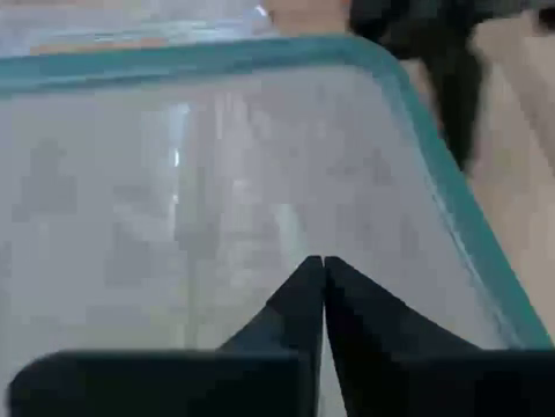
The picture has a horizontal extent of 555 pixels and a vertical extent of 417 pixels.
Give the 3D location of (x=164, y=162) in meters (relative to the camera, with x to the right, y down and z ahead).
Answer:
(-0.052, -0.021, 0.177)

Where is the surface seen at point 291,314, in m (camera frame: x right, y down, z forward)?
(0.003, 0.019, 0.069)

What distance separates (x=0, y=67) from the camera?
187mm

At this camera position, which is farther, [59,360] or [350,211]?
[350,211]

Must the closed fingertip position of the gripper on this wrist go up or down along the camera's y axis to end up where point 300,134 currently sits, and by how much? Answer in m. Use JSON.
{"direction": "up", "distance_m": 0.057}

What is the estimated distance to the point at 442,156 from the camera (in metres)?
0.189

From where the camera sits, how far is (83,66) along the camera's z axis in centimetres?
19.0

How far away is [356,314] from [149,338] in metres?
0.101

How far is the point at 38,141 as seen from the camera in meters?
0.177

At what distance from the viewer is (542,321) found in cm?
16.0

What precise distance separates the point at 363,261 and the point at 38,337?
131mm

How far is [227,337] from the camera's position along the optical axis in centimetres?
14.5

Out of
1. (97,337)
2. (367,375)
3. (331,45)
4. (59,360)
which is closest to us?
(59,360)

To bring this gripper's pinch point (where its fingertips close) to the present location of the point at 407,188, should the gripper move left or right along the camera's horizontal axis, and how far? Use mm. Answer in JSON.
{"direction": "right", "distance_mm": 49}

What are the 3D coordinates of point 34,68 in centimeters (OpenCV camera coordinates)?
(-12.0, -6.8, 18.8)

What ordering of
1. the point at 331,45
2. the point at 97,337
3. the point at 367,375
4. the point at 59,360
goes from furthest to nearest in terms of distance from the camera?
the point at 331,45, the point at 97,337, the point at 367,375, the point at 59,360

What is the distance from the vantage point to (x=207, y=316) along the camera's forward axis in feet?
0.488

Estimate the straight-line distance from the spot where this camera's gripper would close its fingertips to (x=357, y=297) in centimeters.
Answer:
3.2

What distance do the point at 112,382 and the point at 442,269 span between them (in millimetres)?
158

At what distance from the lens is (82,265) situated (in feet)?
0.508

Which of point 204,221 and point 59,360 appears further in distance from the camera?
point 204,221

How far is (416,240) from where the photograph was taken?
0.556 ft

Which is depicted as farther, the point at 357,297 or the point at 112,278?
the point at 112,278

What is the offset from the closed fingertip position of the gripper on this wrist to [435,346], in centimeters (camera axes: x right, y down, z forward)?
(1.0, 0.1, -5.2)

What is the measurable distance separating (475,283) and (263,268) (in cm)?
9.6

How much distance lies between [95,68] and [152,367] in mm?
195

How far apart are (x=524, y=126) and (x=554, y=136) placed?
1.9 centimetres
